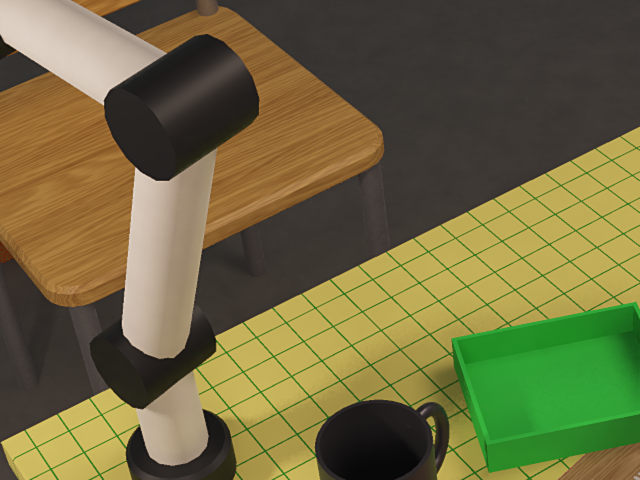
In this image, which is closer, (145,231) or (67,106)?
(145,231)

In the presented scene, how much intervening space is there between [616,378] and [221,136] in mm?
451

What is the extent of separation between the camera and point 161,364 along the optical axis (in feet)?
3.54

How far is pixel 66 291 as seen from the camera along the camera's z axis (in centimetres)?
173.4

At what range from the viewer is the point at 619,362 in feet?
4.02

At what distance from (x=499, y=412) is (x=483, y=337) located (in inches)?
2.43

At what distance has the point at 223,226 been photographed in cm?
179.3

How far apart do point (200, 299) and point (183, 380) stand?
128.3 centimetres

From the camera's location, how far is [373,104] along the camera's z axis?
272.4cm

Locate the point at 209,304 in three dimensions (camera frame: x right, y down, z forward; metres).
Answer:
(-0.163, 0.095, 2.382)

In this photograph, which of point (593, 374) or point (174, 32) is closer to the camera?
point (593, 374)

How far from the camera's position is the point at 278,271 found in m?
2.42

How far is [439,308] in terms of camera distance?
1.30 metres

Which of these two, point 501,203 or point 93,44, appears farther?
point 501,203

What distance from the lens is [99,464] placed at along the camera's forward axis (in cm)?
121.1

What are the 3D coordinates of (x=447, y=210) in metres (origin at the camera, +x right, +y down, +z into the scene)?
(0.197, -0.045, 2.485)

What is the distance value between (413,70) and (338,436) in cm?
175.8
